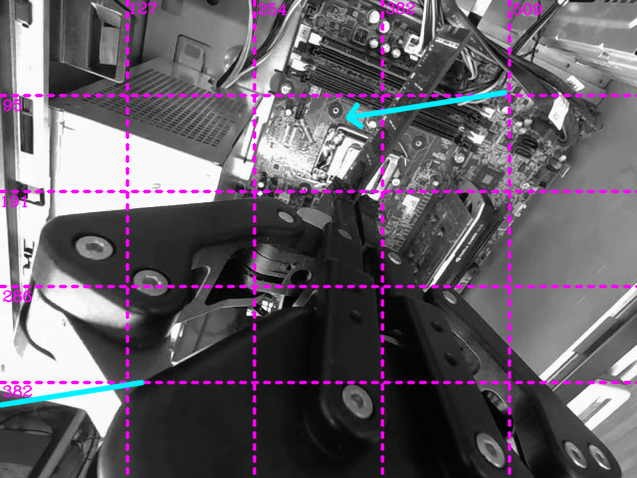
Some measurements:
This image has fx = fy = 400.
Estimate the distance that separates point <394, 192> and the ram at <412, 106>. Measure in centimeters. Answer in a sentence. I get 19.3 cm.
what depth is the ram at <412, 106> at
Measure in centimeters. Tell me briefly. 16.3 cm from the camera.
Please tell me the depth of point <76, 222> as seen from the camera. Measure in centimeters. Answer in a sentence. It's about 7.6 cm away.
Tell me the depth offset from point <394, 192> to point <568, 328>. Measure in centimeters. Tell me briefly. About -7.3 cm.
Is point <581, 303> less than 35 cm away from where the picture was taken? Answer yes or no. Yes
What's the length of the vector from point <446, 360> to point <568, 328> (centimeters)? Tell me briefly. Around 25.4 cm, point to point.
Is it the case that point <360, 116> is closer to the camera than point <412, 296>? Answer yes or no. No
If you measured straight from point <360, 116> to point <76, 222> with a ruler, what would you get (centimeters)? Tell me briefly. approx 27.3 cm
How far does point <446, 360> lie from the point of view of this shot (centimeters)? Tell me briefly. 8.3 cm or so.
